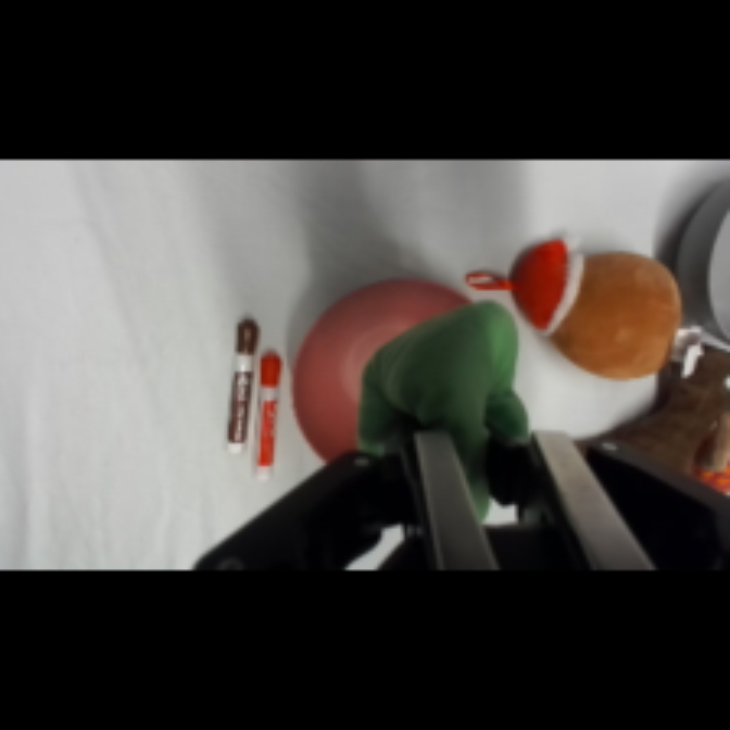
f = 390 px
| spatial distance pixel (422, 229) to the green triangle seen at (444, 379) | 10 in |
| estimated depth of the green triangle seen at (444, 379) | 5 in |
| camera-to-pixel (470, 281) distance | 14 in |
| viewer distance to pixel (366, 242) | 13 in |
